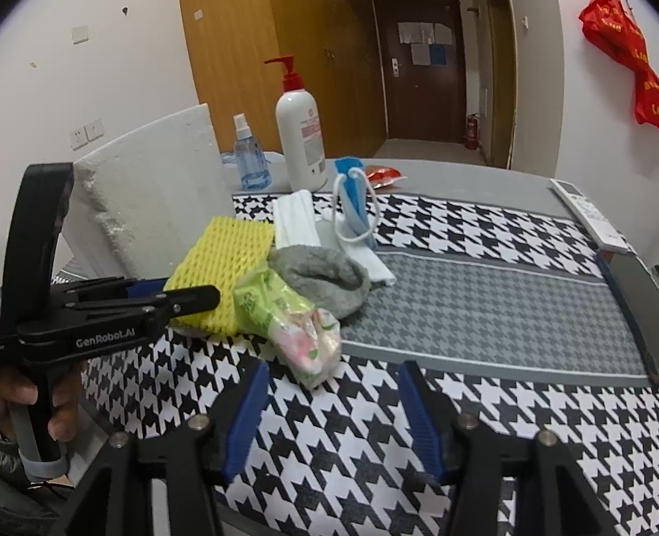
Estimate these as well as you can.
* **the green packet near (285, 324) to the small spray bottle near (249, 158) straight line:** 35 cm
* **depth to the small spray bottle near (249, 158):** 42 cm
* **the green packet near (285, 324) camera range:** 15 cm
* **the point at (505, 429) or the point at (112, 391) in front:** The point at (505, 429)
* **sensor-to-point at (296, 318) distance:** 16 cm
